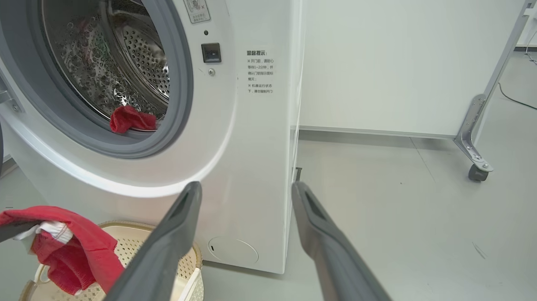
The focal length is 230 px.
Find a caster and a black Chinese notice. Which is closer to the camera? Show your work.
Caster: pixel (477, 175), depth ≈ 67.5 cm
Black Chinese notice: pixel (259, 61), depth ≈ 24.5 cm
Compare the depths: 24.5 < 67.5
Closer to the camera: black Chinese notice
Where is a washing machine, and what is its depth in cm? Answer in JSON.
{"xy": [191, 59], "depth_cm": 27.9}
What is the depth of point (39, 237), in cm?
27.5
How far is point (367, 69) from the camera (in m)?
0.717
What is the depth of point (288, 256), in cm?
55.9
